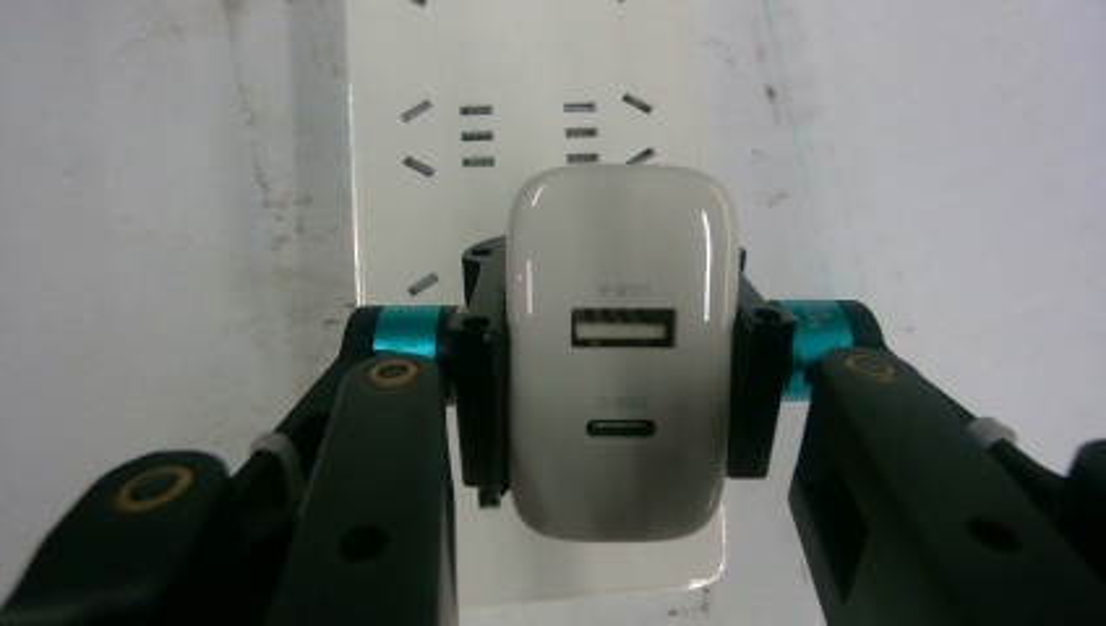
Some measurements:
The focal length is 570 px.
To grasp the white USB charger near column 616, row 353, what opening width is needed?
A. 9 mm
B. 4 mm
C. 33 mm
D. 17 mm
C
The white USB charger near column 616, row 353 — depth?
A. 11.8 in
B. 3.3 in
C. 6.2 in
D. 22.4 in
B
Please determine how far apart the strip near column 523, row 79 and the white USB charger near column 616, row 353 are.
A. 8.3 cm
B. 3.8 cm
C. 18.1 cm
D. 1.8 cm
A
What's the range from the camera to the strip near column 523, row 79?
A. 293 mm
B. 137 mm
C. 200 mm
B
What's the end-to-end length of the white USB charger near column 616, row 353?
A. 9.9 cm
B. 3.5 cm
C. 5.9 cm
C
